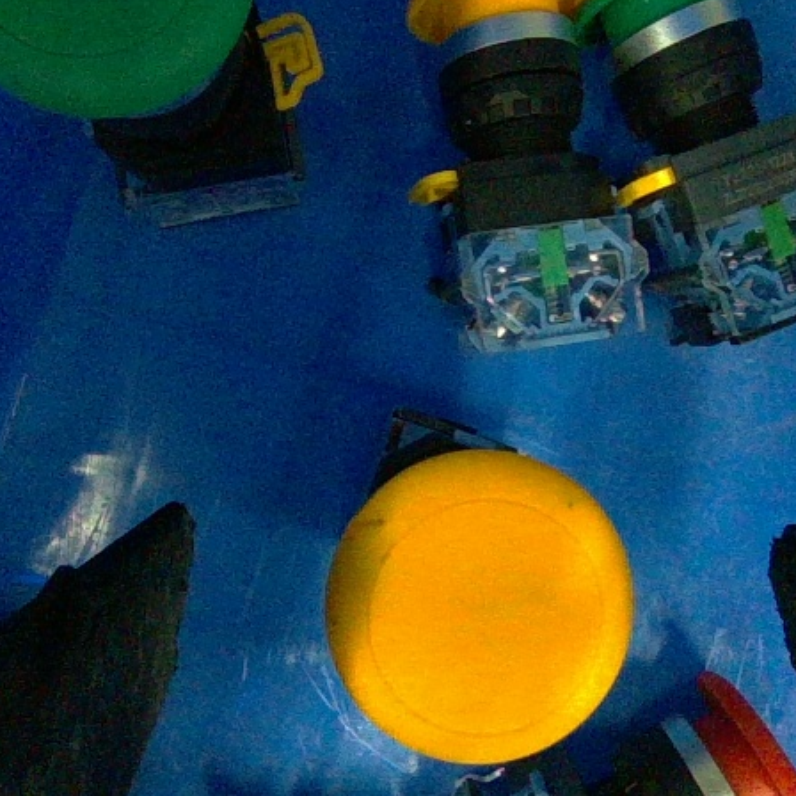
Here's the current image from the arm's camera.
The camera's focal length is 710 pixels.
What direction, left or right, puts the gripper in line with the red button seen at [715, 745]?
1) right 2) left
1
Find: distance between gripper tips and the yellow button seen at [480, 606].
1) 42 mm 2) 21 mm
2
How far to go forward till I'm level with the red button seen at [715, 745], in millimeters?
7 mm.
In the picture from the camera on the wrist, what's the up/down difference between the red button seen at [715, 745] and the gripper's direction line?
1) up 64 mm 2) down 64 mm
2
